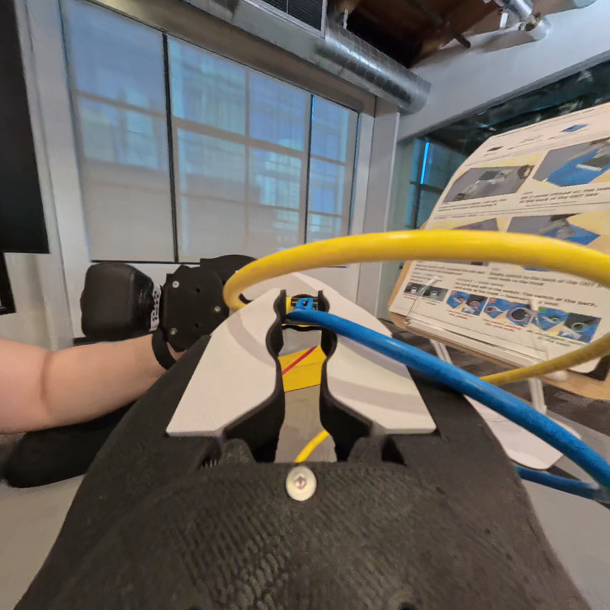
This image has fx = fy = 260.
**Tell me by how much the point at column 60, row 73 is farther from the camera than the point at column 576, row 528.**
1.73 metres

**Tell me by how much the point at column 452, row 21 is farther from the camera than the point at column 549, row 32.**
0.63 metres

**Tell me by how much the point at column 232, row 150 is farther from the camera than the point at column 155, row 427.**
2.70 metres

